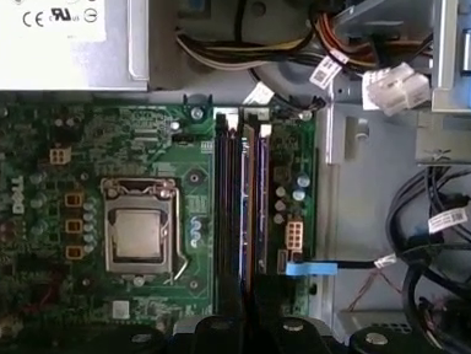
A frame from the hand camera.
To grasp the processor socket located at (140,205), the gripper must open about 1.9 inches.
